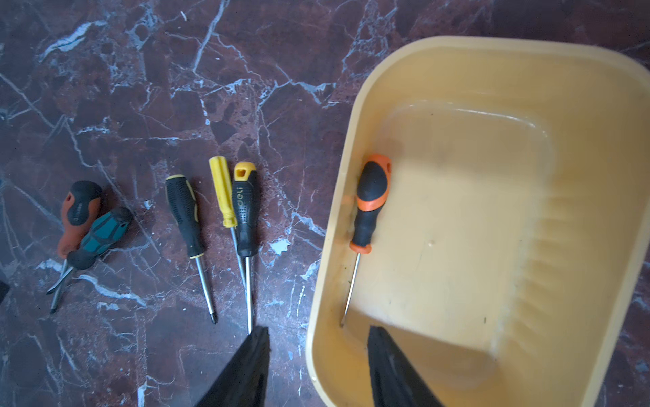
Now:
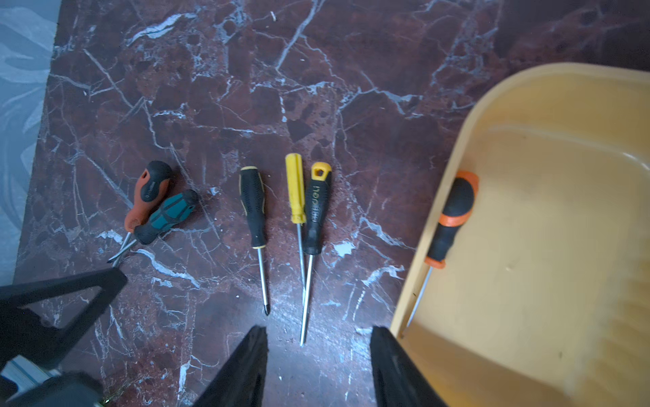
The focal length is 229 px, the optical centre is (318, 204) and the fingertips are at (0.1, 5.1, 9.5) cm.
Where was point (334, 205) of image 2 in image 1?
[266, 203]
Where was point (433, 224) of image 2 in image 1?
[337, 212]
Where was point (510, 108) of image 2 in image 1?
[403, 86]
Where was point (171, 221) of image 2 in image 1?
[103, 242]
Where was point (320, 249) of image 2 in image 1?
[255, 250]
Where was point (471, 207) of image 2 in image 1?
[386, 189]
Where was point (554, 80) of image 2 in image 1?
[431, 55]
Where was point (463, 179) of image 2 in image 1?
[374, 162]
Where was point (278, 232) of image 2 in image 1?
[216, 238]
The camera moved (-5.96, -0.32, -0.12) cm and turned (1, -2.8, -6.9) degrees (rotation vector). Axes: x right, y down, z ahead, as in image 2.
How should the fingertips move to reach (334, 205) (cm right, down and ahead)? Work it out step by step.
In image 1: (266, 203)
Lens distortion: small
Corrected for the turn = (266, 203) rotated by (-1, 2.8, 6.9) degrees = (278, 201)
Shift in x = 278 − 334 = -56 px
Pixels from centre = 278 − 318 = -40 px
Depth = (focal length × move right − pixels from centre × move ahead) ÷ shift = (229 × (-5.96) − (-40) × (-0.12)) ÷ (-56) = (-1364.84 − 4.8) ÷ (-56) = -1369.64 ÷ (-56) = 24.5 cm
Right of the camera = (x − centre x) × depth ÷ focal length = (334 − 318) × 24.5 ÷ 229 = 1.7 cm
Down from the camera = (y − centre y) × depth ÷ focal length = (205 − 204) × 24.5 ÷ 229 = 0.1 cm
Offset = (right, down, depth) − fingertips = (1.7, 0.1, 24.5) − (0.1, 5.1, 9.5) = (1.6, -5.0, 15.0) cm
Between the fingers? no
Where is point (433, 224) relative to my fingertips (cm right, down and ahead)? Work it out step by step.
In image 1: (337, 212)
Lens distortion: small
Corrected for the turn = (337, 212) rotated by (-1, 2.8, 6.9) degrees = (347, 219)
Shift in x = 347 − 433 = -86 px
Pixels from centre = 347 − 318 = 29 px
Depth = (focal length × move right − pixels from centre × move ahead) ÷ shift = (229 × (-5.96) − 29 × (-0.12)) ÷ (-86) = (-1364.84 − (-3.48)) ÷ (-86) = -1361.36 ÷ (-86) = 15.8 cm
Right of the camera = (x − centre x) × depth ÷ focal length = (433 − 318) × 15.8 ÷ 229 = 7.9 cm
Down from the camera = (y − centre y) × depth ÷ focal length = (224 − 204) × 15.8 ÷ 229 = 1.4 cm
Offset = (right, down, depth) − fingertips = (7.9, 1.4, 15.8) − (0.1, 5.1, 9.5) = (7.8, -3.7, 6.3) cm
Between the fingers? no
